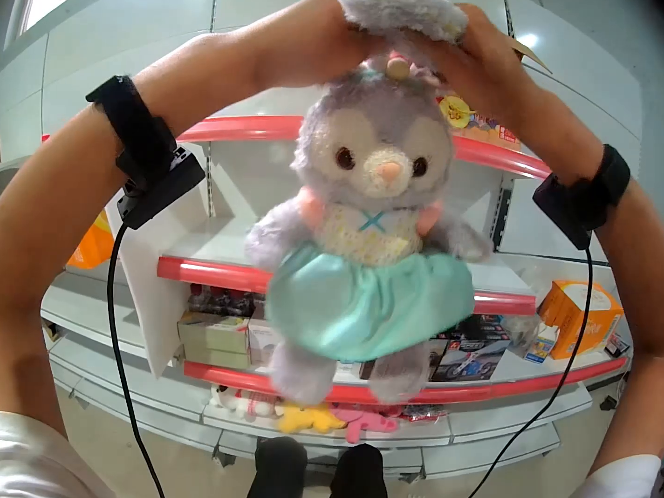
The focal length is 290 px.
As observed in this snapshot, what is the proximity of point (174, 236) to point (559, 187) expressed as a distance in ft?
2.36

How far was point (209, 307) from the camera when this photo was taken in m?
0.68

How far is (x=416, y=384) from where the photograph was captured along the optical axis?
0.889 feet

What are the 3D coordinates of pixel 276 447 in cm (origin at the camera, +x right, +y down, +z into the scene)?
(-12.3, 49.1, 57.4)

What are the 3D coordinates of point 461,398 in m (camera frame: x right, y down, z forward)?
(0.388, 0.421, 0.684)

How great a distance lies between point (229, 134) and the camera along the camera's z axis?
28.63 inches

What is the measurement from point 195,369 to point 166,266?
0.33 m

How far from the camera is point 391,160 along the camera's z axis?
0.19 meters

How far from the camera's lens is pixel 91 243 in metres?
0.47

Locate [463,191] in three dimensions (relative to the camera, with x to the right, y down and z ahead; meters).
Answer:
(0.402, -0.172, 0.790)

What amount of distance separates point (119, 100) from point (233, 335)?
1.969 feet

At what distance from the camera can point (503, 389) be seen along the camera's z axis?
0.69m

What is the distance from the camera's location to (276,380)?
25.5 cm

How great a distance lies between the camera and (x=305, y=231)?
26.8 centimetres

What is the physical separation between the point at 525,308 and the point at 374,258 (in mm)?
548

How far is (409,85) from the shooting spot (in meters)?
0.20
